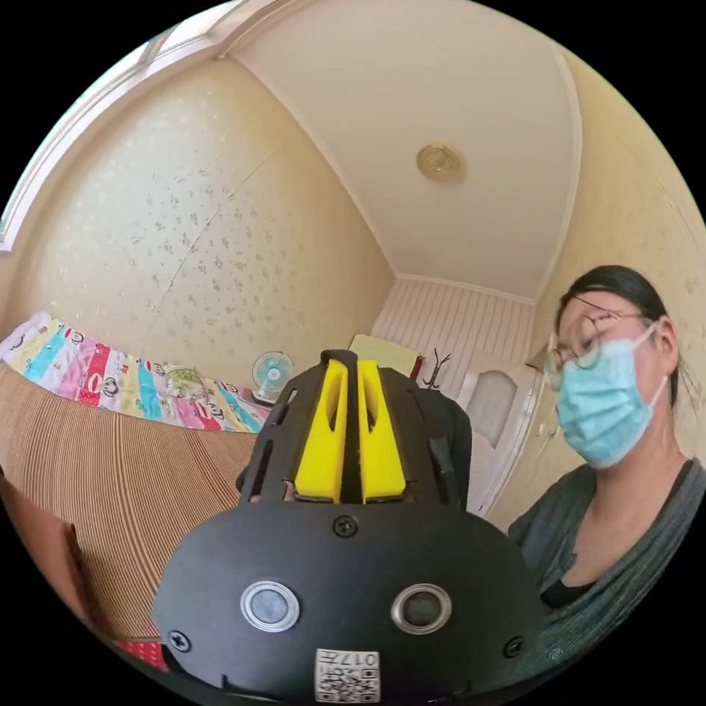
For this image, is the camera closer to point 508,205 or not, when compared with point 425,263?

Yes

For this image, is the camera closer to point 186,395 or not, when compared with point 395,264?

Yes

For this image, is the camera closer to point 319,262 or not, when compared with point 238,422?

No

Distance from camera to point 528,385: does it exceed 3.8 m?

No

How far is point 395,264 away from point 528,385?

2.82 m

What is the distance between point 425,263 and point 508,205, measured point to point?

1.66 m

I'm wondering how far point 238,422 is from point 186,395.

0.41 m

